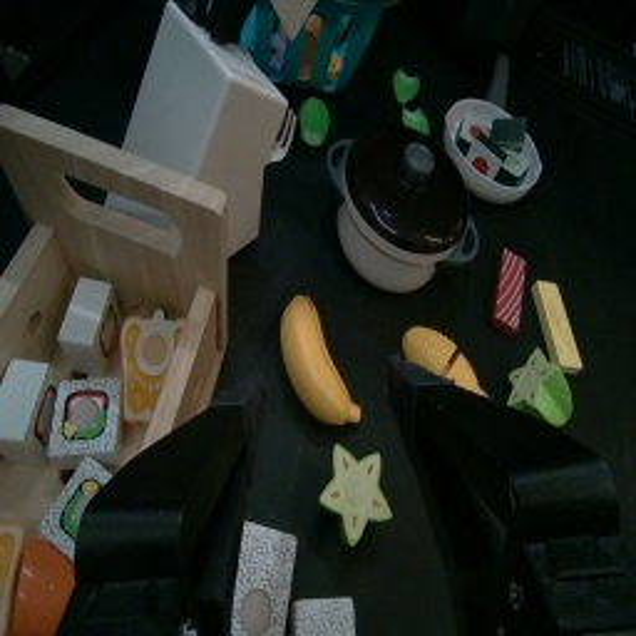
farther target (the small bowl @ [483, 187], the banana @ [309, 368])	small bowl
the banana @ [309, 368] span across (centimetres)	3.1
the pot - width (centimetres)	9.9
